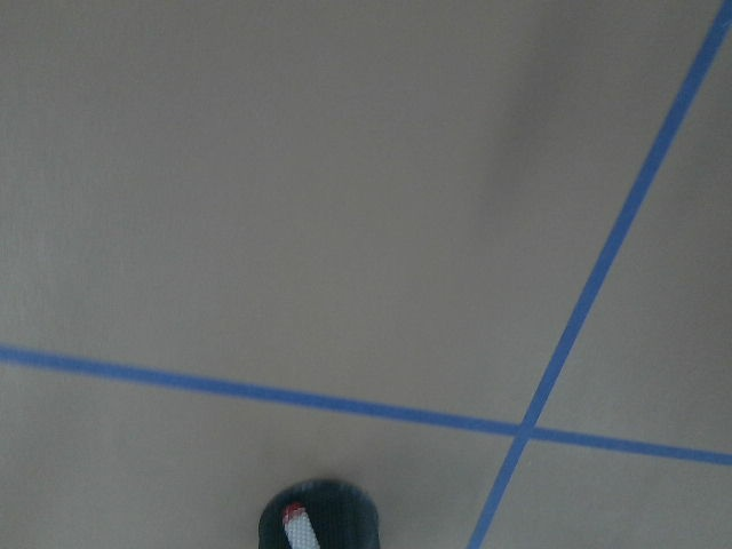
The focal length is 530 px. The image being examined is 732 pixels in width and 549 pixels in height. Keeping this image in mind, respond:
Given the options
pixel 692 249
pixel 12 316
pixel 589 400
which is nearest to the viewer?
pixel 12 316

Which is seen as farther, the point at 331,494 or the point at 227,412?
the point at 331,494

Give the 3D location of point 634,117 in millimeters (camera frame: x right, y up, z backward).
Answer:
(151, 90, -298)

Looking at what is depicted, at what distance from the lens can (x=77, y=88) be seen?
26.4 centimetres

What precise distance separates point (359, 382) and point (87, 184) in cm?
19.6

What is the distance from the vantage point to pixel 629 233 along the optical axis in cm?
32.5

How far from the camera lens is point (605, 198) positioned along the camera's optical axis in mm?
315

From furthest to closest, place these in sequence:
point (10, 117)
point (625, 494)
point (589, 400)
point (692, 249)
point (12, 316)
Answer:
point (625, 494), point (589, 400), point (692, 249), point (12, 316), point (10, 117)

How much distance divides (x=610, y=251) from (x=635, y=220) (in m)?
0.023

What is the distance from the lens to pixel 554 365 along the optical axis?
0.355 meters

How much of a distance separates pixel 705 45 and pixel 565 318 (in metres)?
0.172

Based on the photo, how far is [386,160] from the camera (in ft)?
0.964

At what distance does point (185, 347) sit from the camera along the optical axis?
32.4 centimetres

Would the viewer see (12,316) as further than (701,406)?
No

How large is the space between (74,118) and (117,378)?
0.505 feet

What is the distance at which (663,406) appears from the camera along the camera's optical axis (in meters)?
0.378

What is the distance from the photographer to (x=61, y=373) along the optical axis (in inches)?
12.67

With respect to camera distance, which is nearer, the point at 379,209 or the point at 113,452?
the point at 379,209

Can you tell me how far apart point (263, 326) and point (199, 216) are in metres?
0.076

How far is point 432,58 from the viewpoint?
27.6cm

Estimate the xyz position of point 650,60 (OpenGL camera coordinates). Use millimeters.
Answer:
(154, 118, -287)

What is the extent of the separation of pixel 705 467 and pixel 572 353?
0.531 ft

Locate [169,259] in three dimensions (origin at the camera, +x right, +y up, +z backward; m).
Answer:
(-0.112, 0.010, -0.303)
